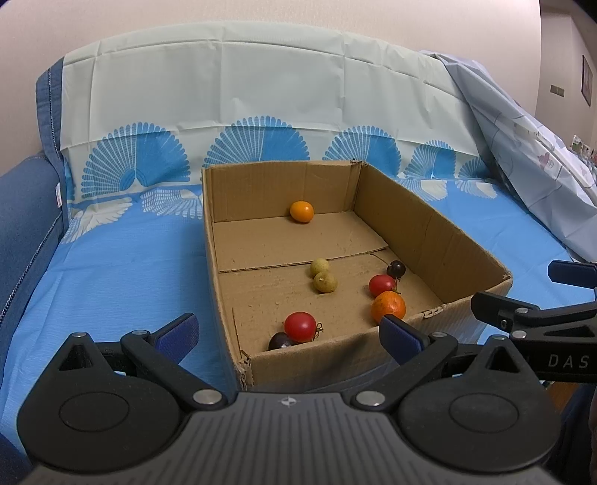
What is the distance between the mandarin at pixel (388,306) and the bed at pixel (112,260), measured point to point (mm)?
421 mm

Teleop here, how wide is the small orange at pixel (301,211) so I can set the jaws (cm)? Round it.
4 cm

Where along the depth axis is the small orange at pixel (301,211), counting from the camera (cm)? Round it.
46 cm

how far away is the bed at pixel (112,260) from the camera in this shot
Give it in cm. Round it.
40 cm

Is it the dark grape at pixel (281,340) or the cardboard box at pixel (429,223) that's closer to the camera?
The dark grape

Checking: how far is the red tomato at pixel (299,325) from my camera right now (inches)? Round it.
11 in

